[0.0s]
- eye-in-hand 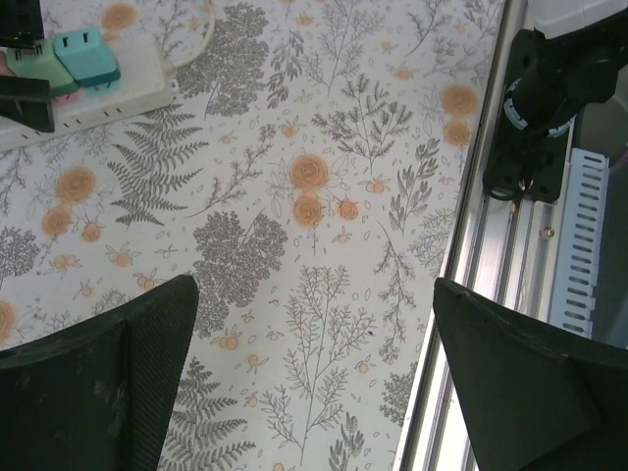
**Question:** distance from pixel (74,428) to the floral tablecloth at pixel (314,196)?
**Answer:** Looks like 32.0 cm.

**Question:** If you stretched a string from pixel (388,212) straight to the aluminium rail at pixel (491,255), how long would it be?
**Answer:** About 10.5 cm.

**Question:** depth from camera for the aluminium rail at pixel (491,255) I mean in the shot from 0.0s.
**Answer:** 36.1 cm.

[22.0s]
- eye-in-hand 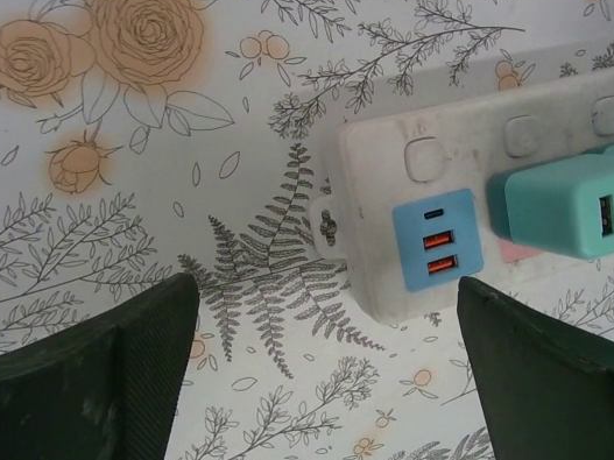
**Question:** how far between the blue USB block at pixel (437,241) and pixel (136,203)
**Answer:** Just about 11.7 cm.

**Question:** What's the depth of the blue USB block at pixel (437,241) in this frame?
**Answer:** Estimated at 17.4 cm.

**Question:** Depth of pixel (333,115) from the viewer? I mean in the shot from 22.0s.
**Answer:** That's 18.8 cm.

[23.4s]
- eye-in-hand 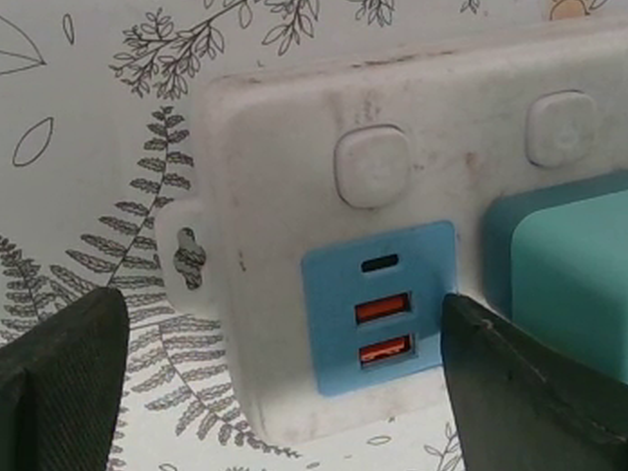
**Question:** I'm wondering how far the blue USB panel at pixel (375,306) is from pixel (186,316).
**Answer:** Estimated: 4.7 cm.

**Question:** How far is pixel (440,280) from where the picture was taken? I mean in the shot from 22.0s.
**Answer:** Its depth is about 17.5 cm.

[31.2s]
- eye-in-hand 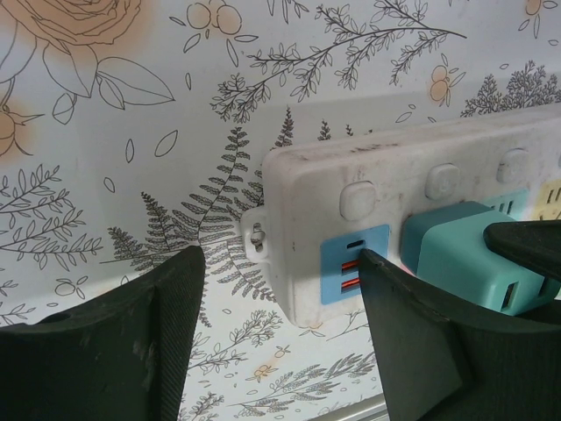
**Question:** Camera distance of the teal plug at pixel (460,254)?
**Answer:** The teal plug at pixel (460,254) sits about 12.4 cm away.

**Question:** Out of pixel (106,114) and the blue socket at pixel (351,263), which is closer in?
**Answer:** The closer one is pixel (106,114).

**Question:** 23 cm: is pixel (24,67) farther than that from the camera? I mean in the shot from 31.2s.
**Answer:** No

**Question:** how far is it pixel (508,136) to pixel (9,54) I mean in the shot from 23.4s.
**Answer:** They're about 10.2 cm apart.

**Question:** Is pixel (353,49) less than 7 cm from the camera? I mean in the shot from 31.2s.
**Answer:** No

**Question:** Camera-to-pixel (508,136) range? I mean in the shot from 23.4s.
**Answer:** I'd say 14.6 cm.

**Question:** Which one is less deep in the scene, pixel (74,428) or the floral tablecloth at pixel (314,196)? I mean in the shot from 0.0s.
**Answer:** Going with pixel (74,428).

